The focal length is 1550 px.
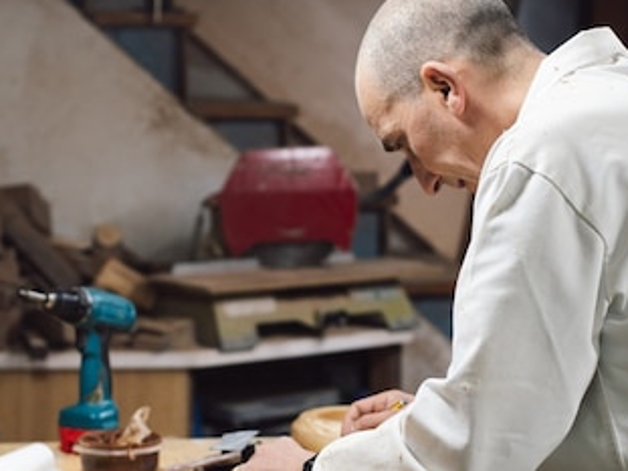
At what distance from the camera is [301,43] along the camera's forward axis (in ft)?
20.4

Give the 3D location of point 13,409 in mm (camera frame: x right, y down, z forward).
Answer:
(-914, 528, 4742)

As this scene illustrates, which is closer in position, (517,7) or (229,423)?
(229,423)

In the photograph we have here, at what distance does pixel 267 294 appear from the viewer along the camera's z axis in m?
5.02

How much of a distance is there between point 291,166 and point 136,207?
925 millimetres

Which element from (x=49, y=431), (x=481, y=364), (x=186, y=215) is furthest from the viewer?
(x=186, y=215)

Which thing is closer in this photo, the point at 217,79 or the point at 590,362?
the point at 590,362

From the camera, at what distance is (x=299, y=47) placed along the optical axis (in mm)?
6203

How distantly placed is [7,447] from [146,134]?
2575 millimetres

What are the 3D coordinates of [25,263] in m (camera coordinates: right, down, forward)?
(-0.93, 0.09, 5.05)

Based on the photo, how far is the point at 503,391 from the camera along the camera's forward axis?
1.90 meters

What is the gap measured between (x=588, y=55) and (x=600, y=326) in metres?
0.40

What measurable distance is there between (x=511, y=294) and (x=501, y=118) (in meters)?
0.41

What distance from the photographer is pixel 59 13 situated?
5663 mm

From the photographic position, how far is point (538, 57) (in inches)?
88.2

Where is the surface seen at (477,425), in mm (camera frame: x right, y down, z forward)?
(202, 235, 1914)

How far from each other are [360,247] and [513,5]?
3.96 ft

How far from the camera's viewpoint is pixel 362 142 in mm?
6275

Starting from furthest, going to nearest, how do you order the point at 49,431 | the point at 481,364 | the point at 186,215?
the point at 186,215
the point at 49,431
the point at 481,364

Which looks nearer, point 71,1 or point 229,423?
point 229,423

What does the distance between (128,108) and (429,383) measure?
12.8 ft

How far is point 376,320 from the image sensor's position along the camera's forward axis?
5292mm

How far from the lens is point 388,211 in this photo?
6228mm
